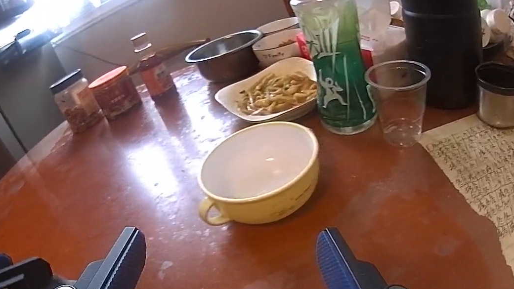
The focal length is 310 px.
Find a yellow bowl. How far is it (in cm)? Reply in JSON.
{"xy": [260, 172], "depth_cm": 30.7}
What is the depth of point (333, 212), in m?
0.255
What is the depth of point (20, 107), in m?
1.042
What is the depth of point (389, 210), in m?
0.232
